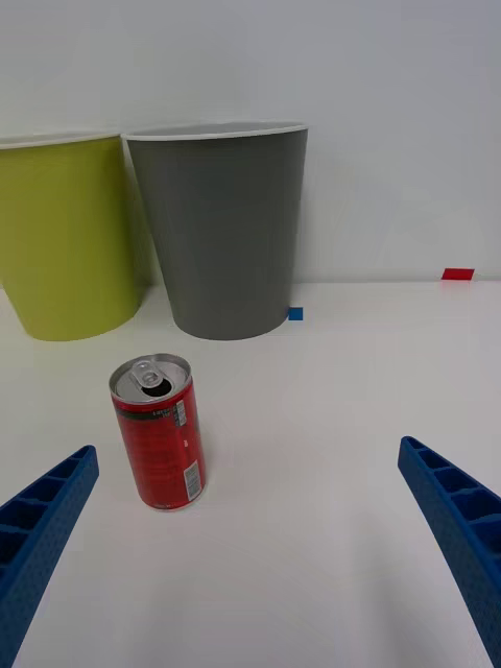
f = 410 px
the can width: 50 mm
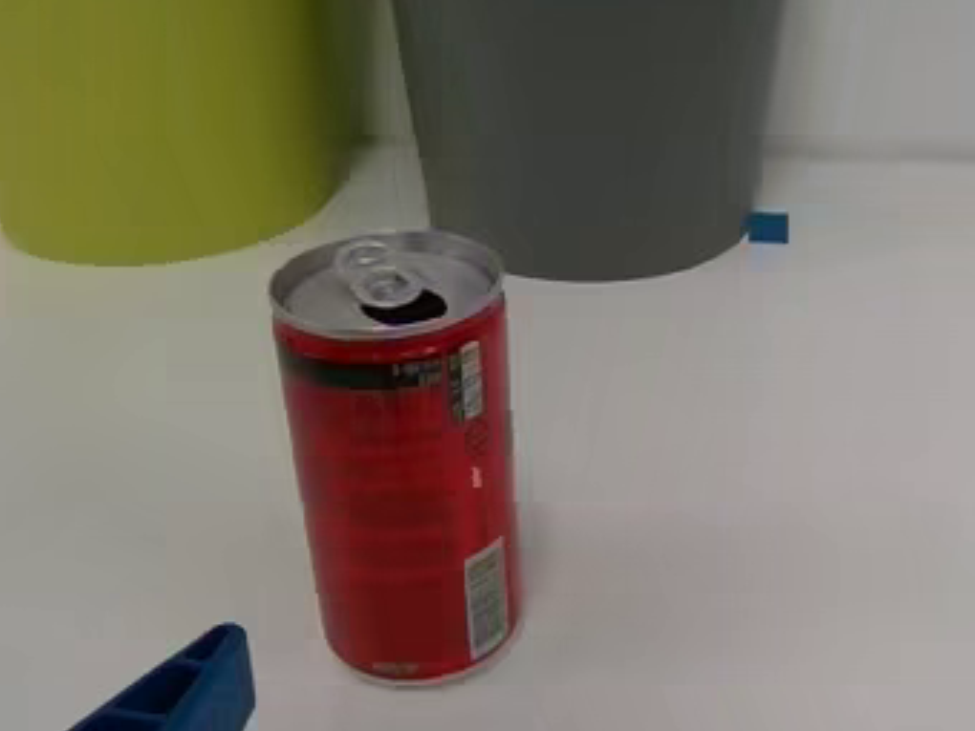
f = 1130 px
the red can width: 50 mm
